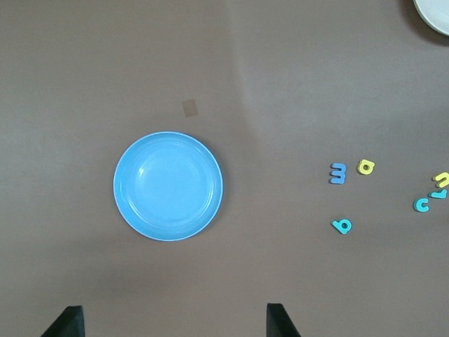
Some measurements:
> Before grasping the blue plate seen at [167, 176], what lateral and vertical alignment move is needed? Tell me briefly.
Jog 4.3cm left and 5.8cm up.
> Is the blue plate beyond where the jaws end up after a 64cm advance along their pointing direction? Return a boolean.
False
